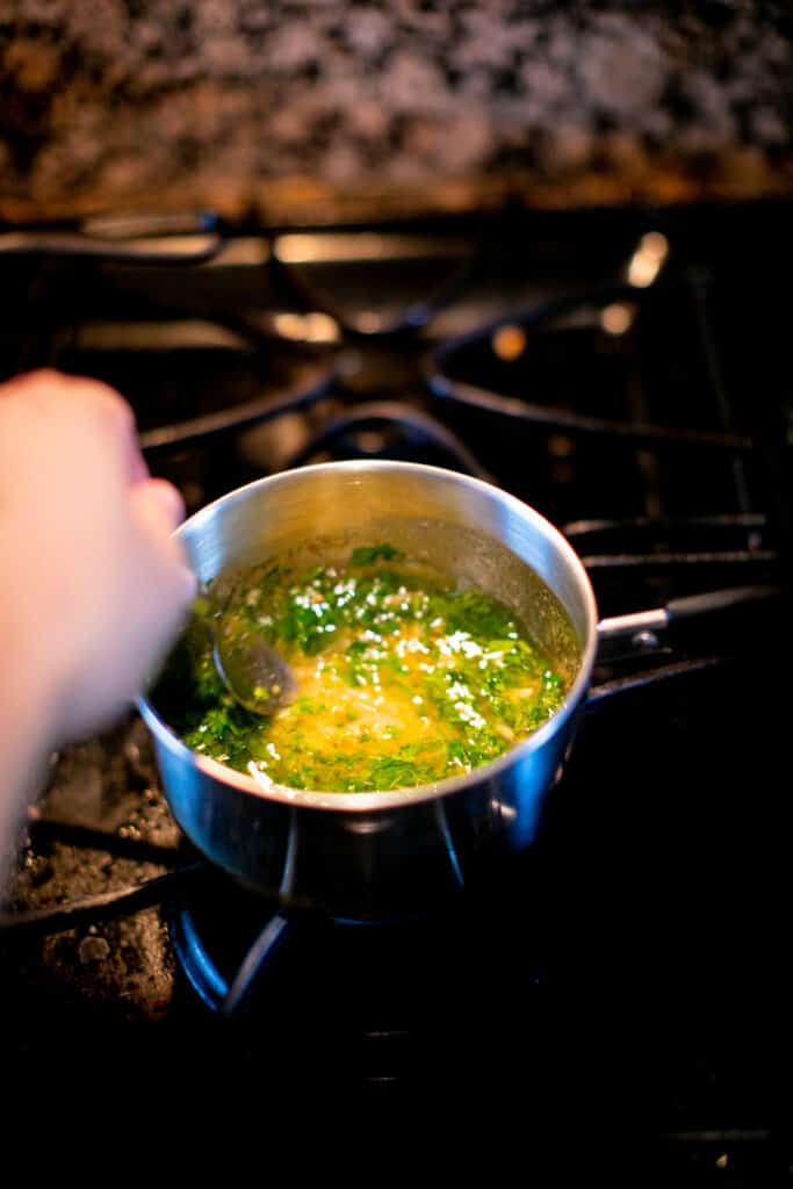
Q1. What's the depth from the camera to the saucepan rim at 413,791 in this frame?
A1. 428 millimetres.

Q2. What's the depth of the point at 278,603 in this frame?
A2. 605 millimetres.

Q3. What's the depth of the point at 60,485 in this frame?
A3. 467 millimetres.

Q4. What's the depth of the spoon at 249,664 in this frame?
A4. 546 millimetres.

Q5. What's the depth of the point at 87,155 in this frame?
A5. 671 millimetres.

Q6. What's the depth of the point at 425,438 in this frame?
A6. 702 millimetres.

